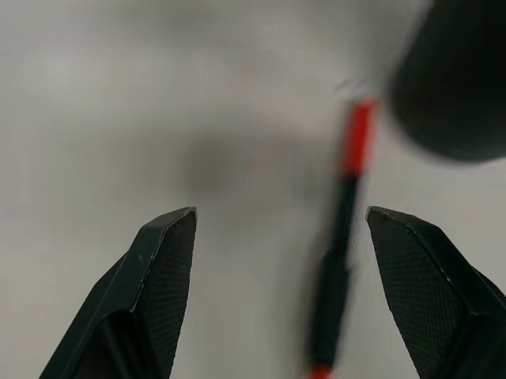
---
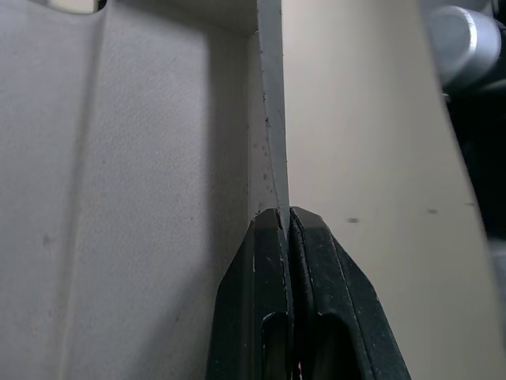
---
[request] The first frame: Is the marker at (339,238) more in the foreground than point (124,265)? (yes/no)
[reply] No
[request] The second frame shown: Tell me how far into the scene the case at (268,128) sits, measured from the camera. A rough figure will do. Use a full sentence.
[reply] The camera sees the case at (268,128) at a depth of 105 mm.
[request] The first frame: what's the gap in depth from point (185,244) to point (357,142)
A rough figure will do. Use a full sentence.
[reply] The front-to-back separation from point (185,244) back to point (357,142) is 58 mm.
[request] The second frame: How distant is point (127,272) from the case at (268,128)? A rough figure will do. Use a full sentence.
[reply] As the crow flies, the case at (268,128) to point (127,272) is 67 mm.
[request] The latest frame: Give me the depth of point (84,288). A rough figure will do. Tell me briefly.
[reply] The camera depth at point (84,288) is 100 mm.
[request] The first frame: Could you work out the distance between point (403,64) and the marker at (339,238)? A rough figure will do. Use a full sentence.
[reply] The distance separating point (403,64) and the marker at (339,238) is roughly 85 mm.
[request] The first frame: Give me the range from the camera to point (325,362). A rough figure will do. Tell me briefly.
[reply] The camera sees point (325,362) at a depth of 135 mm.
